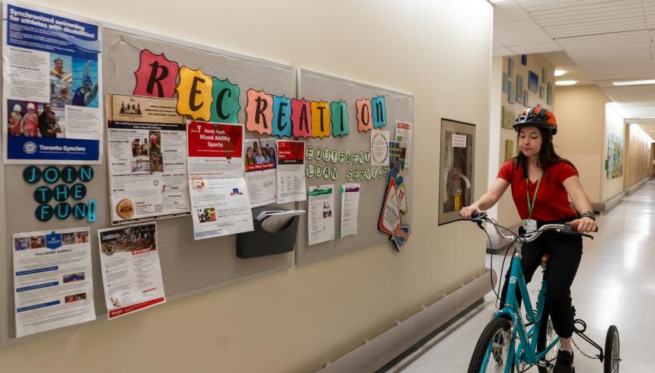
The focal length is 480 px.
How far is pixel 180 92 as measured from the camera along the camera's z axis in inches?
70.0

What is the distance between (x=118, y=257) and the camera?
1616mm

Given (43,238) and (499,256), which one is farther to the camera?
(499,256)

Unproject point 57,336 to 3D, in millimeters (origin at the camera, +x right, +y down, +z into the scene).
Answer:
(-845, 470, 1500)

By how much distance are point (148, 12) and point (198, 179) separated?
628 millimetres

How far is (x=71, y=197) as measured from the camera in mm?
1498

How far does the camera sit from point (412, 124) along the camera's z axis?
336 cm

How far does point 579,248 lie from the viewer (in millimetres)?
2572

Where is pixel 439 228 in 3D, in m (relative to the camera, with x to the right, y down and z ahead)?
(0.90, 0.34, 3.89)

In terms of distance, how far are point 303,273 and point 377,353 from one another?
81 cm

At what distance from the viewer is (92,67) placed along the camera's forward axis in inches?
59.8

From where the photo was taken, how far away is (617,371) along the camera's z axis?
2.92m

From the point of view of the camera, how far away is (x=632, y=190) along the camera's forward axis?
21219mm

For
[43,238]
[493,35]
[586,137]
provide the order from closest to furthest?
1. [43,238]
2. [493,35]
3. [586,137]

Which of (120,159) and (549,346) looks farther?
(549,346)

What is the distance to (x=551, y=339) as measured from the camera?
2775mm

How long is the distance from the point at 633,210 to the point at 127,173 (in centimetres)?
1496

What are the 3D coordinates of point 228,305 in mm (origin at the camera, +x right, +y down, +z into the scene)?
(-428, 512, 2070)

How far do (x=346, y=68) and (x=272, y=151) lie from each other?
2.64ft

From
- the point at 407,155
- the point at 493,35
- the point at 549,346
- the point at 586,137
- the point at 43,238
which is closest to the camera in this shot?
the point at 43,238

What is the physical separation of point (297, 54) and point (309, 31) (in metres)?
0.17

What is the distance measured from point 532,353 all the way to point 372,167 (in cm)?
134

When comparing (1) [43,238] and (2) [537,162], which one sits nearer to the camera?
(1) [43,238]
